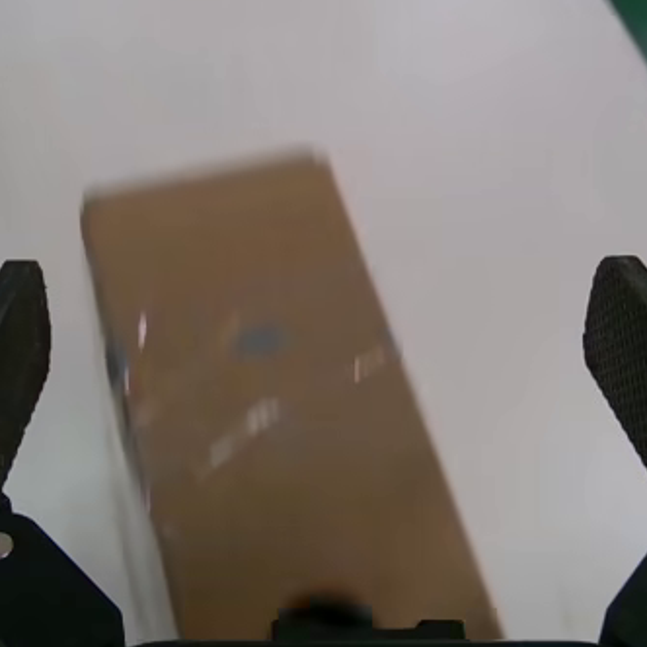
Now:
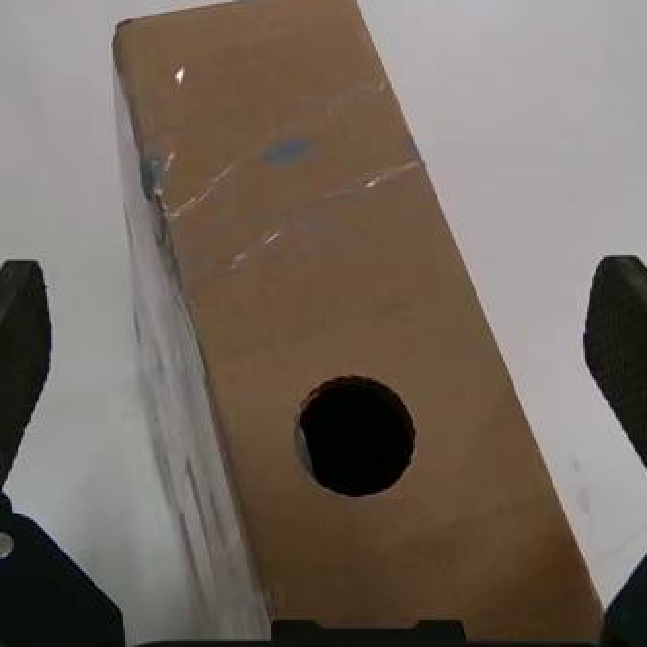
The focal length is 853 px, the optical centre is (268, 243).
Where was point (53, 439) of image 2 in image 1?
hidden
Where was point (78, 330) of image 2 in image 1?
[52, 425]
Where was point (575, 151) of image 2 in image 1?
[553, 236]
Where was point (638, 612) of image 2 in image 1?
on the gripper
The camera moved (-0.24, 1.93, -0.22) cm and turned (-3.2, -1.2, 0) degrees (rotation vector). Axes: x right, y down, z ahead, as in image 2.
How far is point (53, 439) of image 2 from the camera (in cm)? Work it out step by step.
Match in image 1: hidden, so can't triangulate
Estimated depth ~ 35.0 cm
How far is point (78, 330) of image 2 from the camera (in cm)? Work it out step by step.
Match in image 1: (52, 425)
Lens distortion: small
Corrected for the turn = (52, 425) rotated by (3.2, 1.2, 0) degrees = (73, 375)
Shift in y = 375 - 330 = 45 px
Pixels from centre = 375 - 243 = 132 px
Depth = (focal length * move down - pixels from centre * move ahead) / shift = (853 * 1.93 - 132 * (-0.22)) / 45 = (1646.29 - (-29.04)) / 45 = 1675.33 / 45 = 37.2 cm
